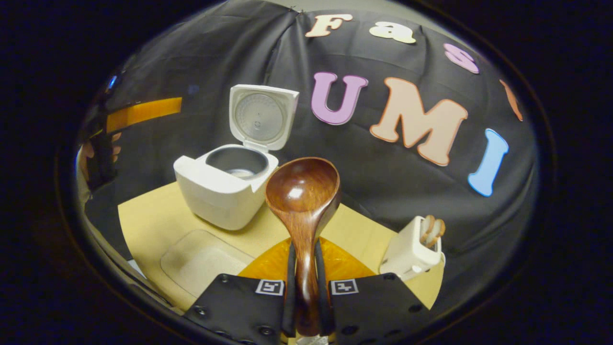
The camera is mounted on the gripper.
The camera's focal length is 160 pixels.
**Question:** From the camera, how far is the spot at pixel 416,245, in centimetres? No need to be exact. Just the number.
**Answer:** 27

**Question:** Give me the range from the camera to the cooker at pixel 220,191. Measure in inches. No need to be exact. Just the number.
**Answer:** 11

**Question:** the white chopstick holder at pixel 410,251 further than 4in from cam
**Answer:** yes

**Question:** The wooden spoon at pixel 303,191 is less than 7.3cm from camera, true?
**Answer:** no

